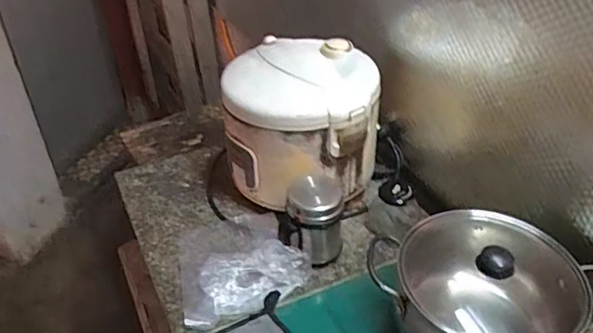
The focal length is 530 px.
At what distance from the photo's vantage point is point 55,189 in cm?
211.8

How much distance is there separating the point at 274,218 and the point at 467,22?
44.1cm

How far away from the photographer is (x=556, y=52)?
26.35 inches

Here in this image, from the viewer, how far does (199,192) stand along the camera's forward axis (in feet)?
3.356

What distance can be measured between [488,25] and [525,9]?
73mm

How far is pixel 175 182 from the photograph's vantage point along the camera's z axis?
1054mm

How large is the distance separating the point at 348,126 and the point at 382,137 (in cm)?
21.0

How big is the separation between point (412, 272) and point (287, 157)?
0.867 ft

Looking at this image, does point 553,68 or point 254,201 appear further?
point 254,201

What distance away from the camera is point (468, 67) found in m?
0.810

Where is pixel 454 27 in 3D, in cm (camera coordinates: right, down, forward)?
(24.2, -21.2, 81.6)

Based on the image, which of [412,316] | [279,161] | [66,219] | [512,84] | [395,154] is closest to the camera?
[412,316]

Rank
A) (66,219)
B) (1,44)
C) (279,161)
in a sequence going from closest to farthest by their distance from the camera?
(279,161), (1,44), (66,219)

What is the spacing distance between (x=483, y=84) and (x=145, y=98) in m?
2.098

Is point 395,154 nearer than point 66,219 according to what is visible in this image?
Yes

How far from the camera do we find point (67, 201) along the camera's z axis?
2148 mm

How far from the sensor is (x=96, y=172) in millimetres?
2253

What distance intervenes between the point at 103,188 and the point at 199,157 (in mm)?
1202

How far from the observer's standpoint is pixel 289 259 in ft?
2.677

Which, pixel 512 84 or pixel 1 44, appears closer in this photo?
pixel 512 84

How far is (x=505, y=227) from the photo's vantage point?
0.724 m

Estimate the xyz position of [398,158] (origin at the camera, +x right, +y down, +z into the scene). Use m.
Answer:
(0.193, -0.015, 1.007)

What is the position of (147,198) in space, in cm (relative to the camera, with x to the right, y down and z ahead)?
(-28.0, 6.0, 100.1)
